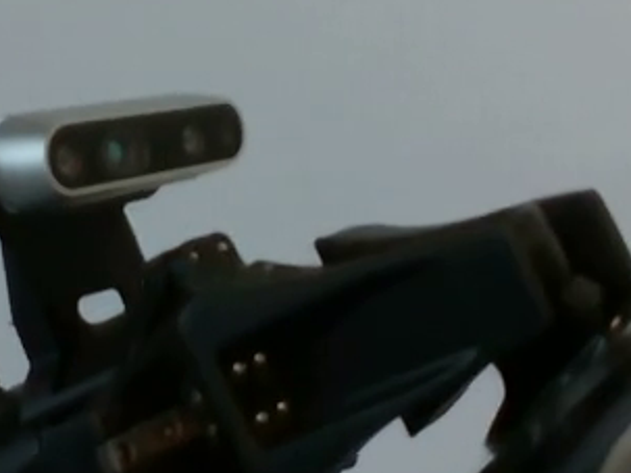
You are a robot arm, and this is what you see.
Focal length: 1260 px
**Question:** What's the depth to point (x=296, y=396)? (in inches) Just the number.
**Answer:** 10.5

**Question:** From where this photo was taken, how far away is point (x=567, y=301)? (in inches) Just the number.
**Answer:** 10.5

**Question:** Need depth of point (x=344, y=40) from the camera. (in inches) Just the number.
**Answer:** 32.1

**Question:** Depth check: is point (x=625, y=1) in front of point (x=180, y=301) from the camera's point of view? True or false?
**Answer:** false

**Question:** how far point (x=427, y=1) from point (x=180, y=301)
(in inches) Just the number.
**Answer:** 21.8

**Question:** what depth is point (x=409, y=288) at
(in inches) Just the number.
**Answer:** 10.2

